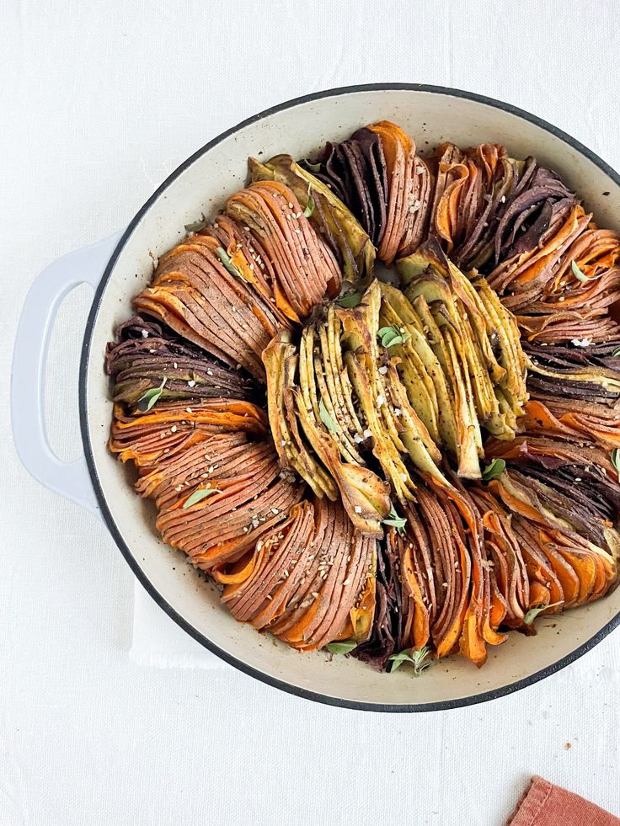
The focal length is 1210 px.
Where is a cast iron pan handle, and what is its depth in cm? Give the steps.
Location: (36, 371)
Opposite edges: (41, 482), (64, 255)
Apparent span = √((64 - 41)² + (482 - 255)²) = 228 px
True span ≈ 11.0 cm
Distance = focal length × true span / apparent span = 1210 × 11.0 / 228 = 58.4 cm
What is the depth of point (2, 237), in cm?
67.6
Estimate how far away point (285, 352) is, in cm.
59.3
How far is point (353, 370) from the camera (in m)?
0.587
